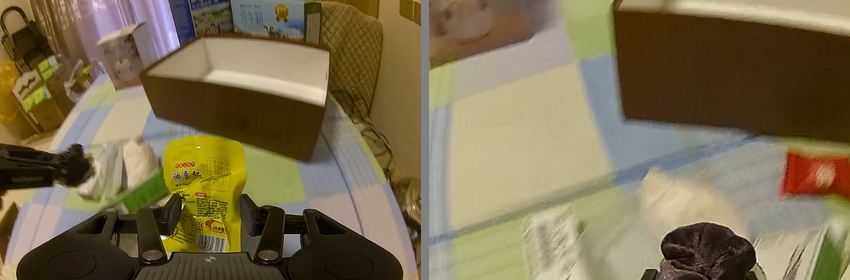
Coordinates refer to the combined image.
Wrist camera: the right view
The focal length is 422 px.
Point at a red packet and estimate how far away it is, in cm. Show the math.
Pixel: (819, 175)
Edge pixels: (820, 196), (825, 155)
Size in the image = √((825 - 820)² + (196 - 155)²) = 41 px
Actual size ≈ 3.4 cm
Depth = focal length × actual size / size in the image = 422 × 3.4 / 41 = 35.0 cm
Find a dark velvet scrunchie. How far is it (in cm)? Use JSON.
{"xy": [705, 265], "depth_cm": 14.1}
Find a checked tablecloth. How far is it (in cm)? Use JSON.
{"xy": [498, 136], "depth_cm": 36.1}
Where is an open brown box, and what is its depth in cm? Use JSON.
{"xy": [802, 97], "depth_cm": 33.6}
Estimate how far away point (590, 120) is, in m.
0.38
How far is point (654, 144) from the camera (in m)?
0.36
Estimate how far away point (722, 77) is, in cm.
32.9
